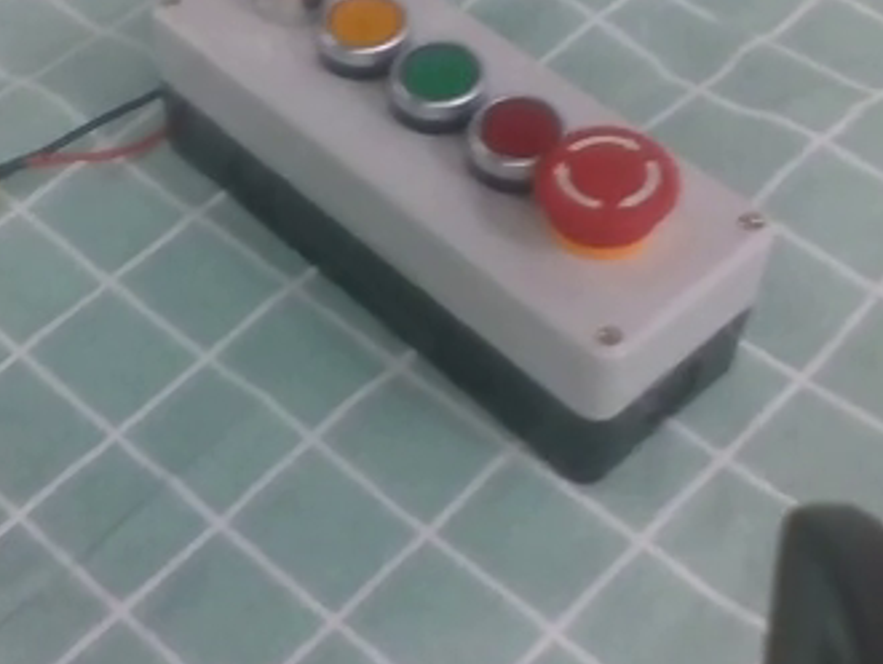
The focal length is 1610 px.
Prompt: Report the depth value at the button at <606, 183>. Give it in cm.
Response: 44.3

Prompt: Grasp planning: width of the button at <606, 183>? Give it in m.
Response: 0.039

